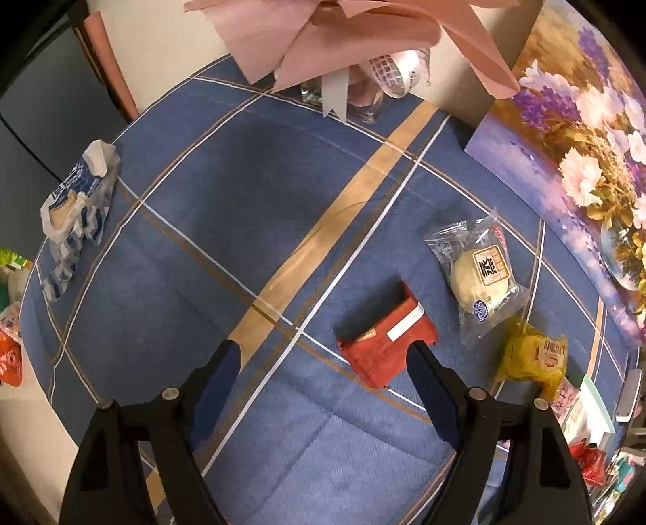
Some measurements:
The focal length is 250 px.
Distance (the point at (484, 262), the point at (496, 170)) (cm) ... 17.9
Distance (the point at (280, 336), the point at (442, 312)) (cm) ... 14.3
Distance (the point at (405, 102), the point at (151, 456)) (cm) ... 54.4
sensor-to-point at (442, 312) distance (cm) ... 20.4
